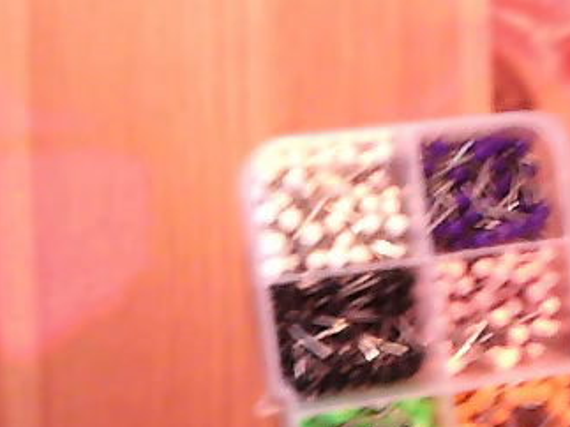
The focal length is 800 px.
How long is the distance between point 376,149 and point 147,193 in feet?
0.151

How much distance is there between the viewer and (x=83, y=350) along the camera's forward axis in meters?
0.159

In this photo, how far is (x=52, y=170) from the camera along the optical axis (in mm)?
162

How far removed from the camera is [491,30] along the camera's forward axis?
17.1 centimetres

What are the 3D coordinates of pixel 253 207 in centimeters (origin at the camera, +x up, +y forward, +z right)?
(0.1, 15.5, -0.6)

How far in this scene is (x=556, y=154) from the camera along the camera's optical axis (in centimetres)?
15.9

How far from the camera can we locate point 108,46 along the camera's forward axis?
0.540 feet

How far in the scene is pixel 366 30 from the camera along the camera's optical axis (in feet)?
0.553

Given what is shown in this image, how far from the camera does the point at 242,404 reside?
0.160m

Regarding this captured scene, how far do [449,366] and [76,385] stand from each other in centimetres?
7.2

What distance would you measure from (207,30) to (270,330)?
2.42 inches

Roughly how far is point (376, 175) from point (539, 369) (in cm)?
5.0

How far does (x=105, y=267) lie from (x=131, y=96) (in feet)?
0.111

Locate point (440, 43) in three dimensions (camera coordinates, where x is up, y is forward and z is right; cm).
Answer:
(3.6, 17.0, 3.3)

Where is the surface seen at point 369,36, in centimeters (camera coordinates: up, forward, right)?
(3.7, 16.9, 1.8)

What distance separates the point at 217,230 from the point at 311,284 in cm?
2.4

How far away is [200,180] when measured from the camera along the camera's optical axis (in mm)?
163

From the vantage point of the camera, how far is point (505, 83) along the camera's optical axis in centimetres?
17.0
